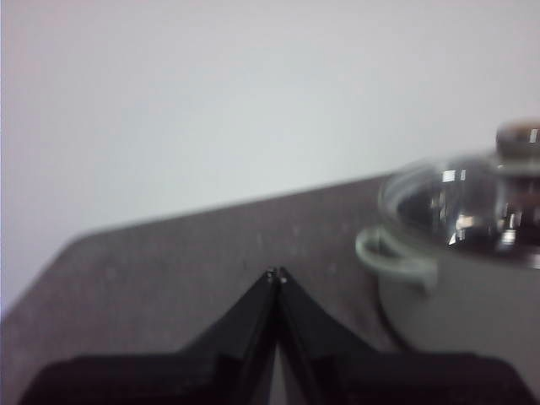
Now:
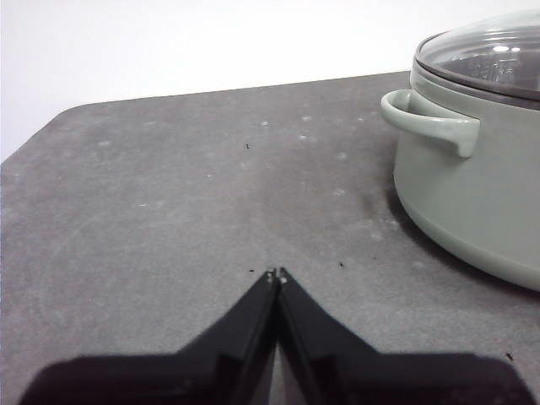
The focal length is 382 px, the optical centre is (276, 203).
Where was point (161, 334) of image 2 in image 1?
out of view
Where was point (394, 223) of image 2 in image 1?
[386, 338]
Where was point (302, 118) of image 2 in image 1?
[293, 231]
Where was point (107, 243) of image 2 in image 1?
hidden
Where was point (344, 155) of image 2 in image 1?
[334, 268]
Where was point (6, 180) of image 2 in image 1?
[20, 321]
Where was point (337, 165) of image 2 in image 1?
[328, 280]
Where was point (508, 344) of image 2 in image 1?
out of view
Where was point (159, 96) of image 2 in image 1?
[159, 218]
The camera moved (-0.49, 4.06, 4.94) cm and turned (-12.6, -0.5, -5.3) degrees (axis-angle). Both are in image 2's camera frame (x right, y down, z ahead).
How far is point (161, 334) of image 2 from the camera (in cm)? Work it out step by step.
Same point in image 1: out of view, so can't triangulate
Estimated depth ~ 26.7 cm
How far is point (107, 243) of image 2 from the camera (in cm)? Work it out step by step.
Same point in image 1: hidden, so can't triangulate
Estimated depth ~ 35.9 cm
